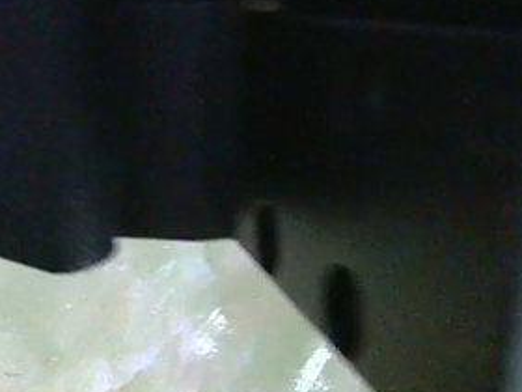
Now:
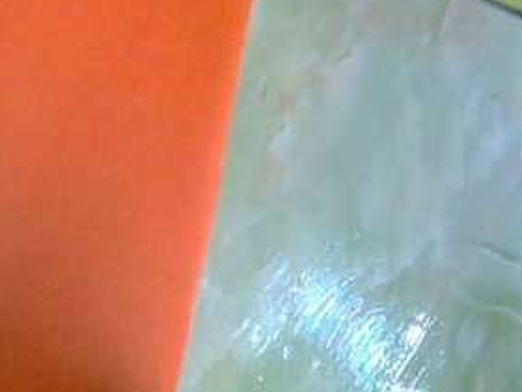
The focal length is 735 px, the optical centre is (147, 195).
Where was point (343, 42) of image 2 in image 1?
out of view
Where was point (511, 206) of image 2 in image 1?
hidden
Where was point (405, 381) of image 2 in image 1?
out of view
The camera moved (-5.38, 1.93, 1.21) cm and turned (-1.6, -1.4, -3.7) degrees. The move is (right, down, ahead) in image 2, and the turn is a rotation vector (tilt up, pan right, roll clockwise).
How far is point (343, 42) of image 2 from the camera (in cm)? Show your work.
Match in image 1: out of view, so can't triangulate
Estimated depth ≈ 11.3 cm
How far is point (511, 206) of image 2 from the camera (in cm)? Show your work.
Match in image 1: hidden, so can't triangulate
Estimated depth ≈ 20.4 cm
